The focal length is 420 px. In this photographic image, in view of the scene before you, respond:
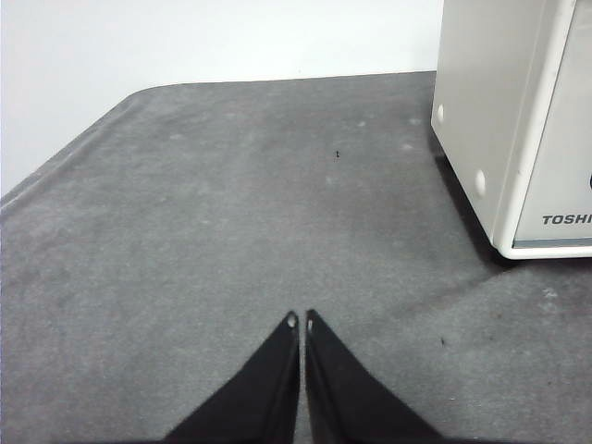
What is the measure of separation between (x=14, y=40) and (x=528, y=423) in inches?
33.37

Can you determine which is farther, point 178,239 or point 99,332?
point 178,239

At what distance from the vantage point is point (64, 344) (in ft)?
0.89

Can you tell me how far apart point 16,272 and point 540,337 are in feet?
1.25

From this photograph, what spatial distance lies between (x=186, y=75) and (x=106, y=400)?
0.59 meters

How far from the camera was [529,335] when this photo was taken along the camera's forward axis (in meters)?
0.25

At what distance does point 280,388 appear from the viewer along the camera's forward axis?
0.08 m

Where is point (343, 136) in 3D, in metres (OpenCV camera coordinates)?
(0.049, -0.103, 0.503)

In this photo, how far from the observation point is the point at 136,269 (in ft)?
1.08

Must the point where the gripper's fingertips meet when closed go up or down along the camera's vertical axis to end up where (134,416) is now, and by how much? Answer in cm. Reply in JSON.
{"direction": "down", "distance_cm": 7.8}

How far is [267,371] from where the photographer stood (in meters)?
0.09

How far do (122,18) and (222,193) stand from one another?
430 mm

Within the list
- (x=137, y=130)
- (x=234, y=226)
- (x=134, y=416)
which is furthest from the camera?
(x=137, y=130)

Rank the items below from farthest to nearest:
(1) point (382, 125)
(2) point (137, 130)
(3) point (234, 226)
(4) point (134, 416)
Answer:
(2) point (137, 130), (1) point (382, 125), (3) point (234, 226), (4) point (134, 416)

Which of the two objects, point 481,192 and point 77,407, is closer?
point 77,407

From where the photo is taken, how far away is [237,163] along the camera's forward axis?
466 millimetres

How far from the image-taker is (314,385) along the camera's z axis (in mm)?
89

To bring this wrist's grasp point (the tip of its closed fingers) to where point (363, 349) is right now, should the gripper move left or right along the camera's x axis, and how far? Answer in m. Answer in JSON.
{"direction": "right", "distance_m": 0.036}

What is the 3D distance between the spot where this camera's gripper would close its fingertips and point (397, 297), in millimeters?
165

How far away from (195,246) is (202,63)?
45.2 cm

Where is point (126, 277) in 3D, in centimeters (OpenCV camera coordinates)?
(-13.5, 4.2, 32.2)

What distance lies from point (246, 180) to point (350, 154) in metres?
0.12

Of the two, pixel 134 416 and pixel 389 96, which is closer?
pixel 134 416

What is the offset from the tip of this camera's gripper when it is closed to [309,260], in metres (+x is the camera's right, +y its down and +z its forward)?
(0.005, 0.002, 0.188)

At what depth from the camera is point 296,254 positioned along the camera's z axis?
1.074ft

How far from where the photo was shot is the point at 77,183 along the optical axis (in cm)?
45.5

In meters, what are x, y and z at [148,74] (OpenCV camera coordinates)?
(-0.259, -0.248, 0.707)
